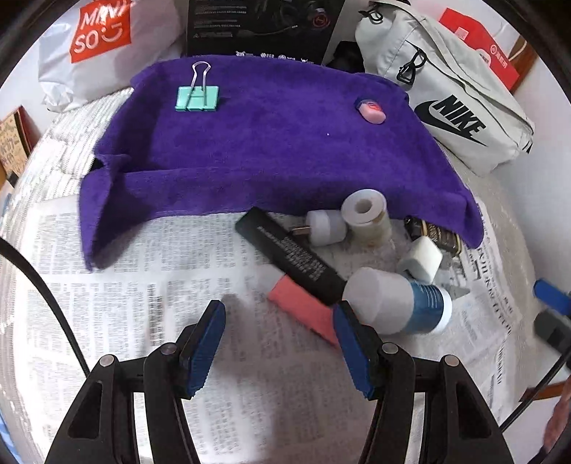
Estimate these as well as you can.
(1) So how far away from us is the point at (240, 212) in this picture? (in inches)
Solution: 5.9in.
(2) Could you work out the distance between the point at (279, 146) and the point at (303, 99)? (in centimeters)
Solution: 10.1cm.
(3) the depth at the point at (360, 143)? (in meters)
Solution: 0.212m.
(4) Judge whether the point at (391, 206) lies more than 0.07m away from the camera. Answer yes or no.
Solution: Yes.
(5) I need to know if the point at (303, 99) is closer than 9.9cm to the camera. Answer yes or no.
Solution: No.
